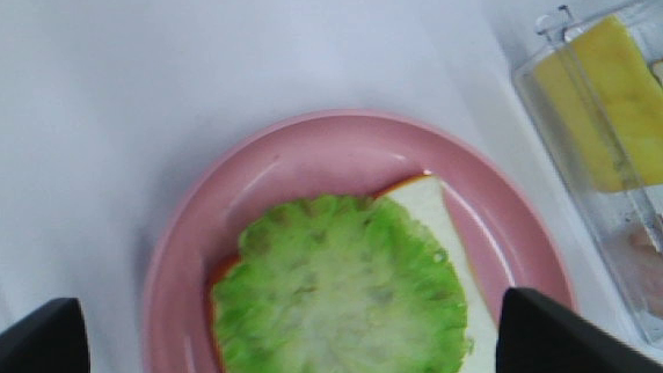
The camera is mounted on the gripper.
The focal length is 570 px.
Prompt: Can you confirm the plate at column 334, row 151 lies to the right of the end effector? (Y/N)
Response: Y

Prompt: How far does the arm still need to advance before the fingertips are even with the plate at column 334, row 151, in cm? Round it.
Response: approx. 17cm

